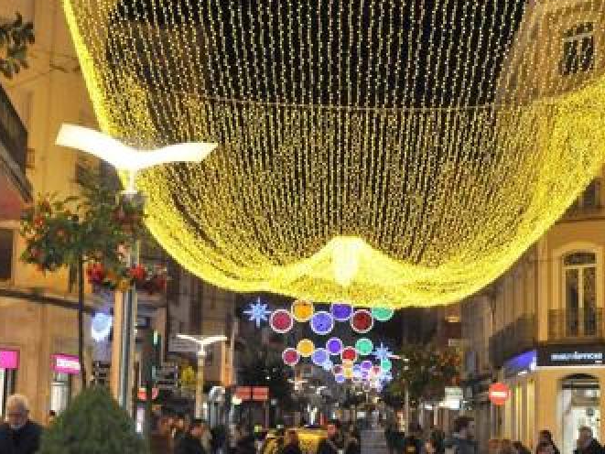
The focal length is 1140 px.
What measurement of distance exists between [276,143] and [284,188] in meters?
2.18

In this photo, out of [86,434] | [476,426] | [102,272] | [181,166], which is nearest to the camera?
[86,434]

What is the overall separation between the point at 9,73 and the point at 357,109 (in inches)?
238

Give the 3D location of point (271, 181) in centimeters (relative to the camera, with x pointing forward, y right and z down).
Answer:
(2271, -61, -90)

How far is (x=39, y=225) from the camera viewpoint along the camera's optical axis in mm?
13444

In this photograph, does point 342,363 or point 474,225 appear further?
point 342,363

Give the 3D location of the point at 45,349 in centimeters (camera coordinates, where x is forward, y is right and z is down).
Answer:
(2942, -659, 314)

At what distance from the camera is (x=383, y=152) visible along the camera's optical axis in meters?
21.9

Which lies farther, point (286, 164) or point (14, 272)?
point (14, 272)

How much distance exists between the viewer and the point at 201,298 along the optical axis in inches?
2549

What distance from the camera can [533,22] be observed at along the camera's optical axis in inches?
1386

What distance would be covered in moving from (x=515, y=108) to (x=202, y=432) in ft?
34.0

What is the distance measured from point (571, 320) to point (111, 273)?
87.7 ft

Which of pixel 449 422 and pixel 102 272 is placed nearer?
pixel 102 272

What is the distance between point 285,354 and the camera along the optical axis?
50.4 metres

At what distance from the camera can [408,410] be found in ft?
228

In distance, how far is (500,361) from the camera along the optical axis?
4709cm

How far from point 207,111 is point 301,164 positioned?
2762mm

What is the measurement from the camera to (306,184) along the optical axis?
2284cm

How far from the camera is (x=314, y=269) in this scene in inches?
1086

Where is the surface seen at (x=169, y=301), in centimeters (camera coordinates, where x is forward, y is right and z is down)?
(5076, -589, 332)

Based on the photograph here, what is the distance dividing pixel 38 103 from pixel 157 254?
12.1m

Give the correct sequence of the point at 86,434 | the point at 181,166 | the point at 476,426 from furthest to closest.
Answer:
the point at 476,426 → the point at 181,166 → the point at 86,434
